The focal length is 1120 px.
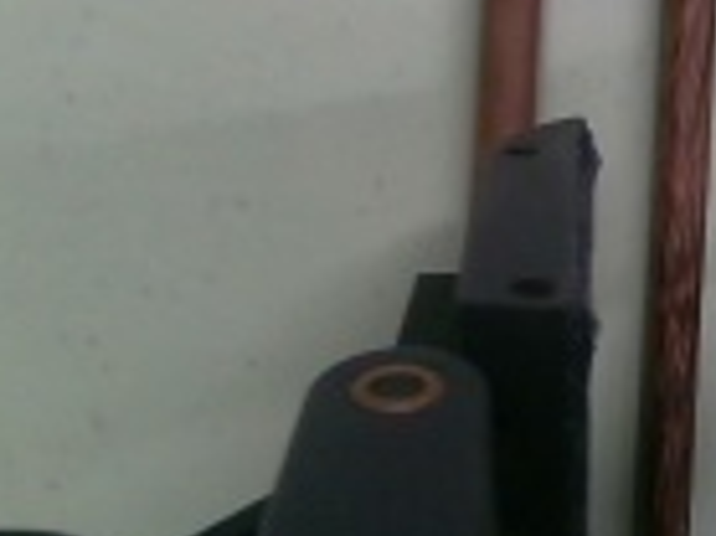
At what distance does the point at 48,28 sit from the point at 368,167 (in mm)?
30

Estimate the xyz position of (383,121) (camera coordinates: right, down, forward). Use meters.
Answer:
(0.003, -0.014, 0.109)

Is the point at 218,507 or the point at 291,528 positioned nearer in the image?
the point at 291,528

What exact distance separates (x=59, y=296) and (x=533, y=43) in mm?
50

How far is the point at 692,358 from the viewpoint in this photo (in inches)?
4.40

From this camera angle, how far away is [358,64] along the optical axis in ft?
0.36

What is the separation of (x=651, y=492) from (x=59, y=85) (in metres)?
0.07

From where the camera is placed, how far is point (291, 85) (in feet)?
0.35

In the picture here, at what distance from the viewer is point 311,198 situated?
107 mm

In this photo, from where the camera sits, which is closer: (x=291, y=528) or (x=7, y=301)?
(x=291, y=528)

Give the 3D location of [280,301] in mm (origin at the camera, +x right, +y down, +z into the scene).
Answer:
(-6, 3, 105)

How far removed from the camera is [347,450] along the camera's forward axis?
6.5 cm

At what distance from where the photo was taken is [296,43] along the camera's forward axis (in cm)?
10.8

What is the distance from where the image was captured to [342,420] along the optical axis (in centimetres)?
6.7

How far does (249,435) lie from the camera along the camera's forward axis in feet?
0.34

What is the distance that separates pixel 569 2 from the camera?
0.11m

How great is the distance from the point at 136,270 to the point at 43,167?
1.2 cm

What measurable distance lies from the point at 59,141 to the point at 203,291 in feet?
0.06

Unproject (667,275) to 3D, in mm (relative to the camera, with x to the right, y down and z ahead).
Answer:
(32, 1, 113)

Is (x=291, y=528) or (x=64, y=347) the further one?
(x=64, y=347)
